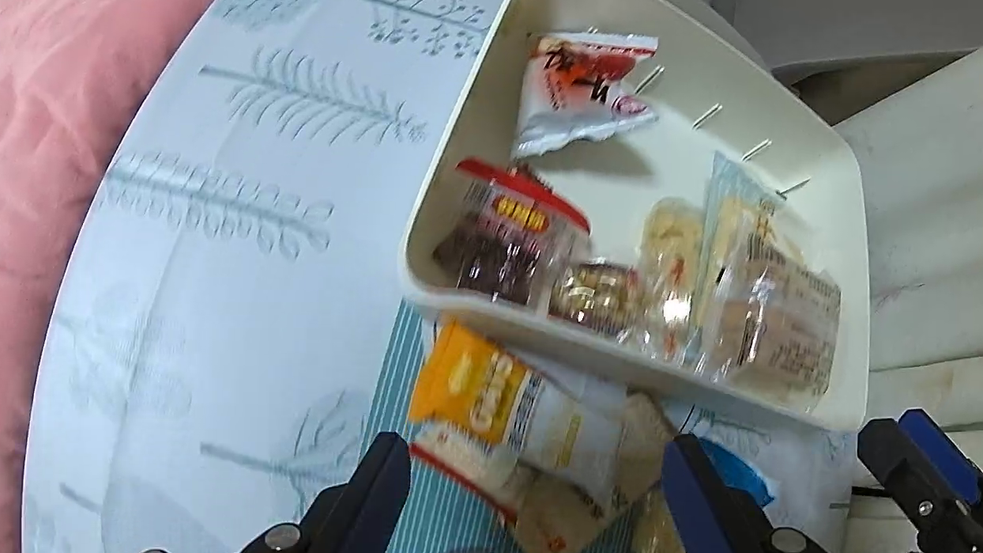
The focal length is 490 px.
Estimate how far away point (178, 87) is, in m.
0.226
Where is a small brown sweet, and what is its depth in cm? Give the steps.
Location: (597, 293)
Endpoints: (561, 281), (636, 309)
Apparent size = √((636 − 561)² + (309 − 281)²) = 80 px
True size ≈ 4.8 cm
Distance from the camera = focal length × true size / apparent size = 490 × 4.8 / 80 = 29.4 cm
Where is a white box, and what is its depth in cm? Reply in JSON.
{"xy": [845, 275], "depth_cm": 33.1}
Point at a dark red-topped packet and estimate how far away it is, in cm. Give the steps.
Location: (506, 241)
Endpoints: (454, 220), (582, 258)
Apparent size = √((582 − 454)² + (258 − 220)²) = 134 px
True size ≈ 7.7 cm
Distance from the camera = focal length × true size / apparent size = 490 × 7.7 / 134 = 28.2 cm
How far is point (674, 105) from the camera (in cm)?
36.5
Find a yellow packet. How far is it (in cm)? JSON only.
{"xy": [489, 398], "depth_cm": 23.0}
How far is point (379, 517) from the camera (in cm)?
9.1
